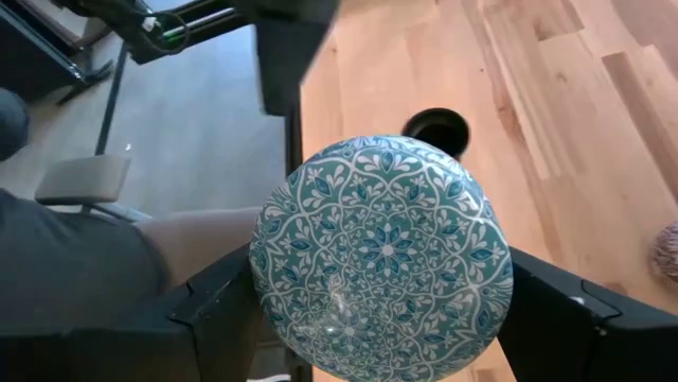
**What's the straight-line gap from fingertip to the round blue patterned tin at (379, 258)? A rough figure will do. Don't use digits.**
Three centimetres.

